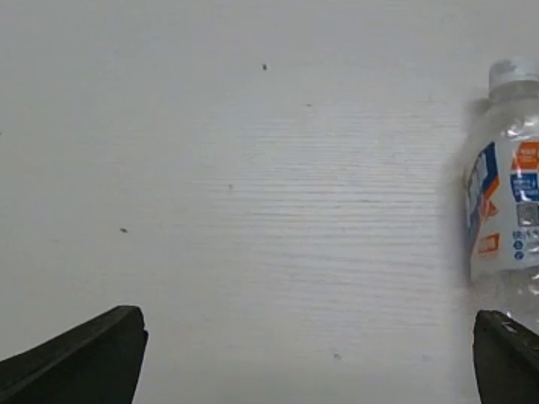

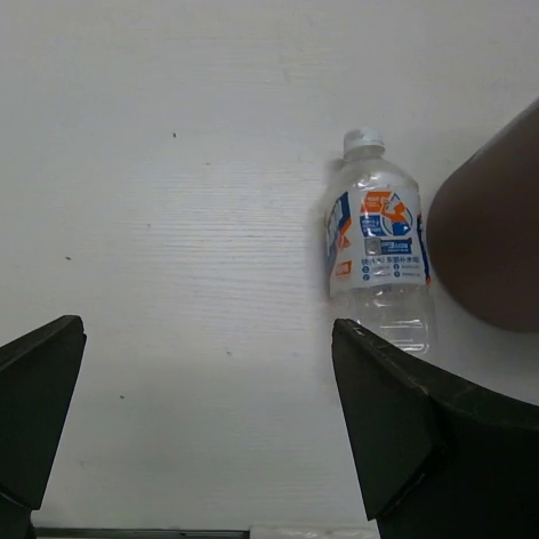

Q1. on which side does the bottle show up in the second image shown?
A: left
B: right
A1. B

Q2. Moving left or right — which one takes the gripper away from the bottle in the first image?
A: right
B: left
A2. B

